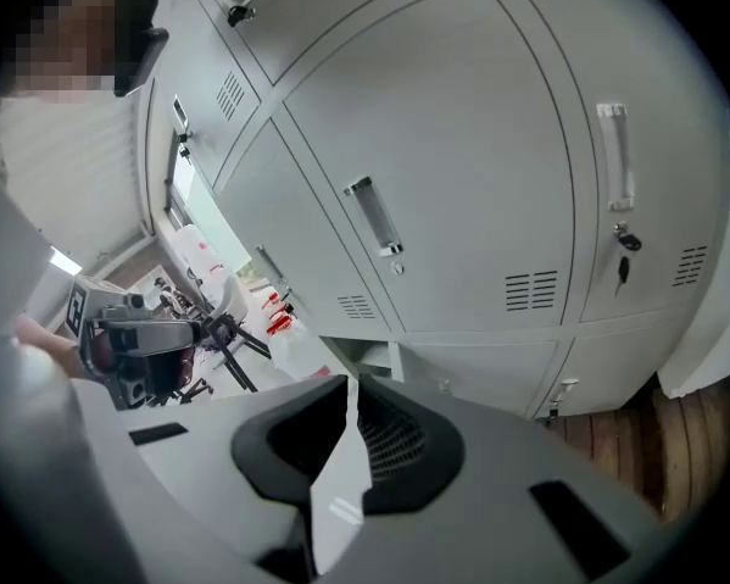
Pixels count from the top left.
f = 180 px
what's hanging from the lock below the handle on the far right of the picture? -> a set of keys
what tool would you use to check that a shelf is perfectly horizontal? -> a spirit level
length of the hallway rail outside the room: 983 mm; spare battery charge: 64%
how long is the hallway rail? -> the hallway rail is 983 mm long.
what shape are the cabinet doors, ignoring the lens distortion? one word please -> rectangular
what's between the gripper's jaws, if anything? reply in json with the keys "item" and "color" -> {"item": "thin, glossy, pointed piece", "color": "white"}
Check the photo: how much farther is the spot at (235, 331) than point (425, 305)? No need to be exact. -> roughly 629 mm
